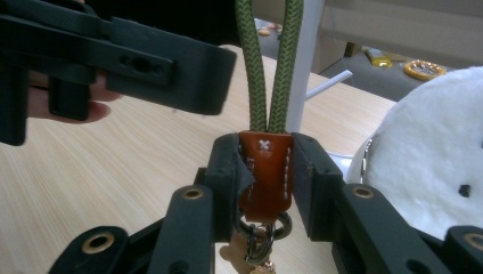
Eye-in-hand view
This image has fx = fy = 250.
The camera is 0.22 meters above the table.
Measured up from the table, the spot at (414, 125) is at 0.12 meters.
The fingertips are 0.14 meters off the table.
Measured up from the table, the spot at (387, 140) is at 0.10 meters.
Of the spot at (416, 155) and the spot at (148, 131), the spot at (148, 131) is lower.
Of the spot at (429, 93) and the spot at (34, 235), the spot at (429, 93) is higher.
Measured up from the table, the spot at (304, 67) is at 0.12 meters.
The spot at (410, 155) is 0.10 meters above the table.
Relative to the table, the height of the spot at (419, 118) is 0.12 meters.
